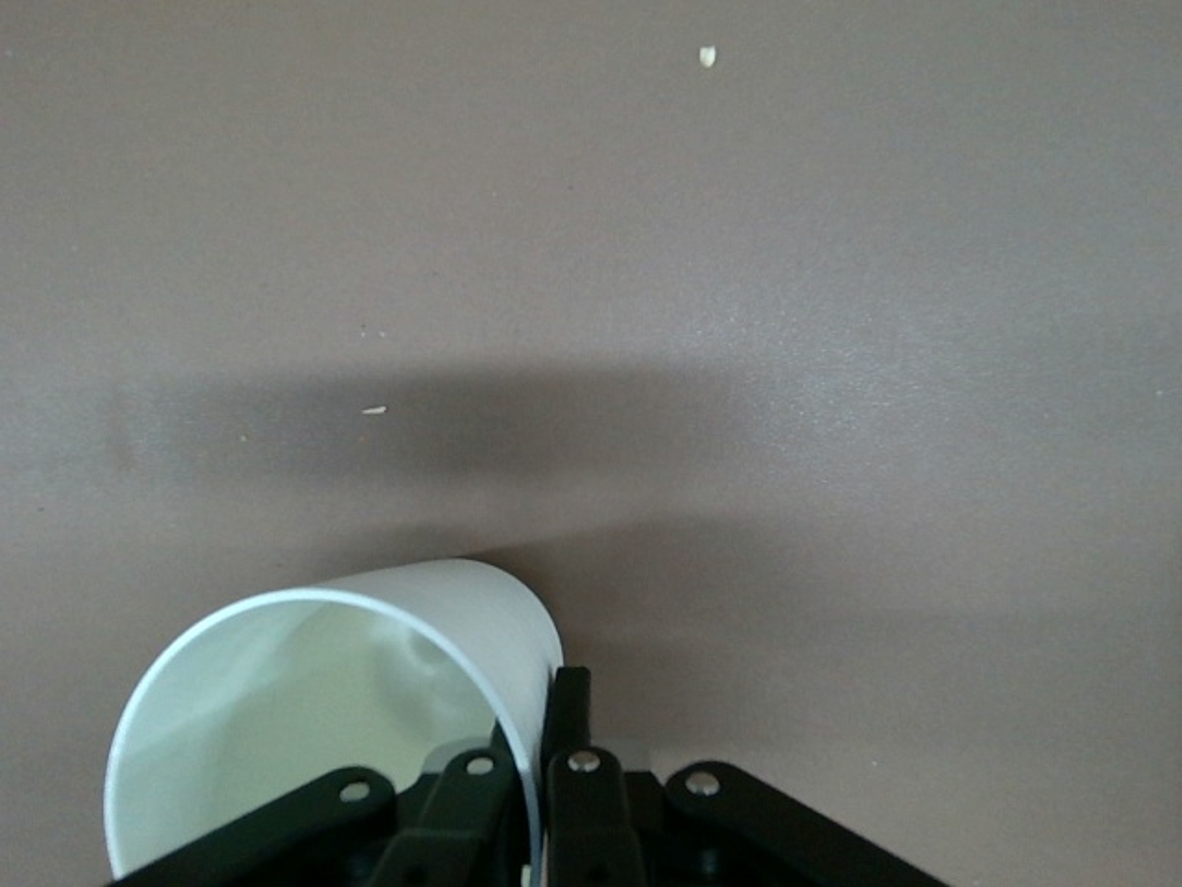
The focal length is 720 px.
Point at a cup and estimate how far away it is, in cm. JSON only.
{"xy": [372, 669], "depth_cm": 18.7}
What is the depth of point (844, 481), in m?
0.184
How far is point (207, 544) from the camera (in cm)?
19.9
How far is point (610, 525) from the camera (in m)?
0.189
